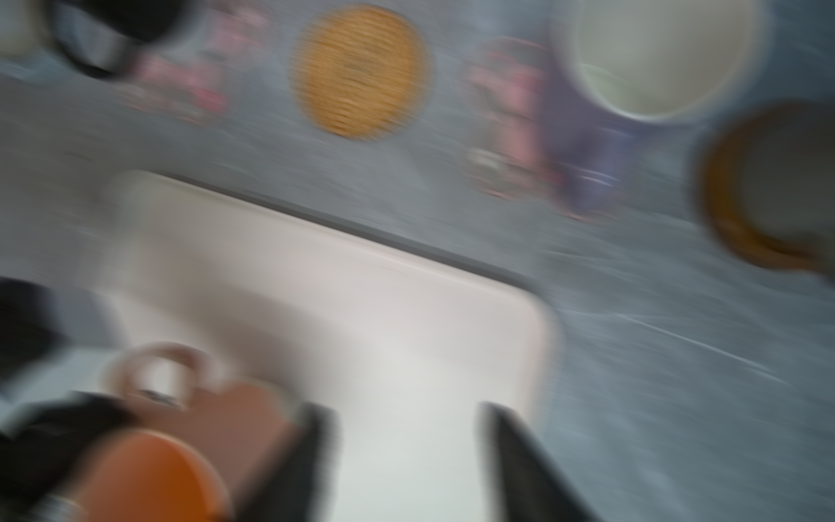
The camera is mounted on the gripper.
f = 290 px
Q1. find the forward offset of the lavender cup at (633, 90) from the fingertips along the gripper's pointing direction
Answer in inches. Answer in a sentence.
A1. The along-axis distance from the fingertips to the lavender cup at (633, 90) works out to 6.7 inches.

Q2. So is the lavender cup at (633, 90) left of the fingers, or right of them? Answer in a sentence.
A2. To center on the lavender cup at (633, 90), the arm must translate right.

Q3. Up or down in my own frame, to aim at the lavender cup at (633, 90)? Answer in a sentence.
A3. As shown by the wrist cam, the gripper reaches the lavender cup at (633, 90) in aim by moving up.

